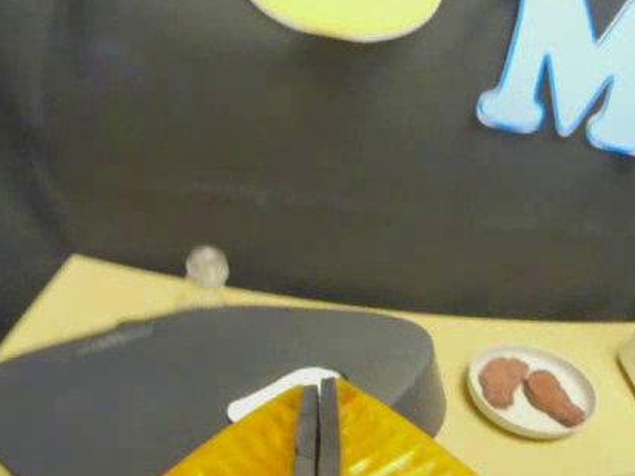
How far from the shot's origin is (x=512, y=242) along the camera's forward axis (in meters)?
0.592

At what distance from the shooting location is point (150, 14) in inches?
18.24

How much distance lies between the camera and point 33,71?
502 millimetres

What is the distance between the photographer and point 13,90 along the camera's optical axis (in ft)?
1.683

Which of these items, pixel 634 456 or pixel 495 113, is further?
pixel 495 113

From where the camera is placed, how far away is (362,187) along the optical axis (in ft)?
1.851

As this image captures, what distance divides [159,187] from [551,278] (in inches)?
20.77

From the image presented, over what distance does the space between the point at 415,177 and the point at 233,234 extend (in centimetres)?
23.2

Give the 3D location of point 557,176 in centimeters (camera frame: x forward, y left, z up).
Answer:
(54.9, -29.3, 7.7)

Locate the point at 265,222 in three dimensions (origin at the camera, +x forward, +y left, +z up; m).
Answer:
(0.590, 0.062, 0.020)

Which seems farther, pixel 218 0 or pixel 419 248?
pixel 419 248

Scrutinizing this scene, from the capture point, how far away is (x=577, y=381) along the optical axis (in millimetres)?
468

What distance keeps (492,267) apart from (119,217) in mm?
481

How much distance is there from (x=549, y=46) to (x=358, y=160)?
26.4 cm

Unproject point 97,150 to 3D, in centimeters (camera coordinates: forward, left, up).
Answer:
(55.0, 26.9, 11.4)

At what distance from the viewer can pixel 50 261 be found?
2.061 feet

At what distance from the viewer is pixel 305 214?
584 mm

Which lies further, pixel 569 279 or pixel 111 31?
pixel 569 279

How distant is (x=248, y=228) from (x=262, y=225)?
1.8cm

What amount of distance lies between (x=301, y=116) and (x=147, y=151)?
0.190 meters

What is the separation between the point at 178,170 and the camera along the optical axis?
0.560 meters
